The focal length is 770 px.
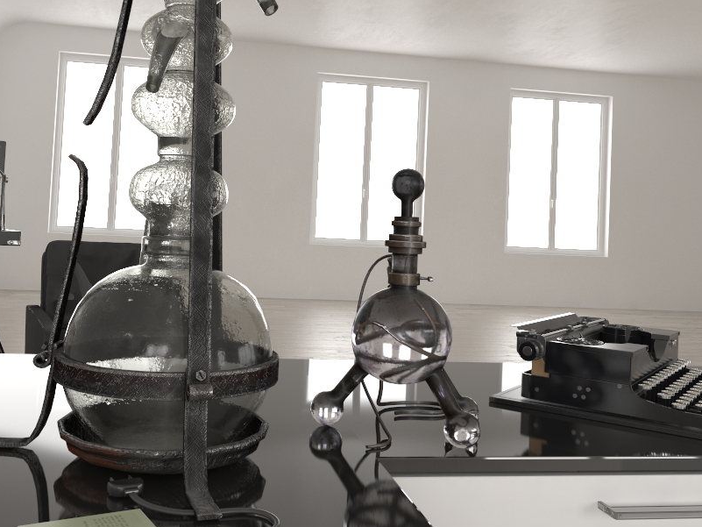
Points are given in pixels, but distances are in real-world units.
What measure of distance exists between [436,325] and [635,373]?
1.13 feet

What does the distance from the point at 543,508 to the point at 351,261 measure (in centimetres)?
1101

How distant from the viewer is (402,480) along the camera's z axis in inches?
33.1

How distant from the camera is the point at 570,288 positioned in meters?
12.7

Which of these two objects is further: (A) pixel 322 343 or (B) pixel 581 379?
(A) pixel 322 343

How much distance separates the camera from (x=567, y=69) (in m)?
12.5

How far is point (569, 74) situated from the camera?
12.5m

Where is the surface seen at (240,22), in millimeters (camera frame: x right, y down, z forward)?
(-1496, -3266, 10215)

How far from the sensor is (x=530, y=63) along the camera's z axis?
1213cm

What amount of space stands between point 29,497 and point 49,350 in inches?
6.4

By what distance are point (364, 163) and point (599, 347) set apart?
1105cm

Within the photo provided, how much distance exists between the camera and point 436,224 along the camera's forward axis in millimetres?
12146

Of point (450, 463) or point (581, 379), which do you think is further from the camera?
point (581, 379)

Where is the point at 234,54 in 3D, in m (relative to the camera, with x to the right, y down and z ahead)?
(-1.74, -3.12, 11.30)

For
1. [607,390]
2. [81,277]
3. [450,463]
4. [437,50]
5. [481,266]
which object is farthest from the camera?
[481,266]

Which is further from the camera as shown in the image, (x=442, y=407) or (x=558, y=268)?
(x=558, y=268)

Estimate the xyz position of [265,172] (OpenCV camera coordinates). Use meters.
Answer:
(-1.28, -1.37, 11.51)

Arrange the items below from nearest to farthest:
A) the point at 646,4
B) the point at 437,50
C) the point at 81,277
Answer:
1. the point at 81,277
2. the point at 646,4
3. the point at 437,50

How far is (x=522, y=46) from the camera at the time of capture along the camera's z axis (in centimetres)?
1099

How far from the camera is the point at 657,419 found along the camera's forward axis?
103cm

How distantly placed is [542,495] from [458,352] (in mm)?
6603

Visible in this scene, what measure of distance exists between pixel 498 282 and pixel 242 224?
163 inches

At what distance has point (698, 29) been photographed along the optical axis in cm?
979
